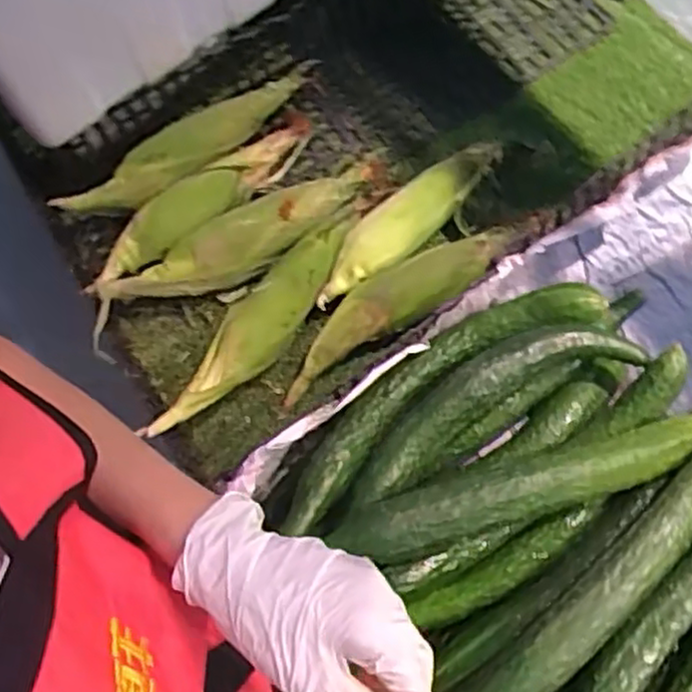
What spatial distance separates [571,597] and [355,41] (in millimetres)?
671

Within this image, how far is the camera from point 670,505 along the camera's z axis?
1.975ft

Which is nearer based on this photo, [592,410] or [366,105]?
[592,410]

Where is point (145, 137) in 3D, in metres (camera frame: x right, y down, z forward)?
(-0.220, -0.229, 0.811)

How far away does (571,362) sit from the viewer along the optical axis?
0.696m

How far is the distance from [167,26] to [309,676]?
66.0 centimetres

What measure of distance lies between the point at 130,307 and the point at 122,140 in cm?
18.4

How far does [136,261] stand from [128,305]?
0.058 m

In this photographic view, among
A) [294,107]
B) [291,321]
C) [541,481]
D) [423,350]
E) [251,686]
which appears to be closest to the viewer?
[251,686]

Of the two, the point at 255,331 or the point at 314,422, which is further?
the point at 255,331

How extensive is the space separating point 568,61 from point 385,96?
0.224 meters

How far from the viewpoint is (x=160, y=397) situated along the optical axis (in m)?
0.798

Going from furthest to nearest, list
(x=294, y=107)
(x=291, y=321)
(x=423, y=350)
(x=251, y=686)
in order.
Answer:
1. (x=294, y=107)
2. (x=291, y=321)
3. (x=423, y=350)
4. (x=251, y=686)

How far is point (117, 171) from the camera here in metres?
0.819

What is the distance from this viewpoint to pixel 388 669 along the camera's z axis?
0.357 meters

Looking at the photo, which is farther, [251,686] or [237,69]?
[237,69]

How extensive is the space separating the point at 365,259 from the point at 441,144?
187 millimetres

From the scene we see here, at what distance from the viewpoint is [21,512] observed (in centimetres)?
28.0

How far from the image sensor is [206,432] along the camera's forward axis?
0.785 m

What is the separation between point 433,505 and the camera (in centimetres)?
60.5

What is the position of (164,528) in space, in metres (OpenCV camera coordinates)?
(-0.096, 0.097, 0.390)

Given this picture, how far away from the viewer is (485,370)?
66.8 centimetres

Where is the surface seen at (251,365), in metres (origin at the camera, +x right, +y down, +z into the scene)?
(-0.096, 0.020, 0.755)
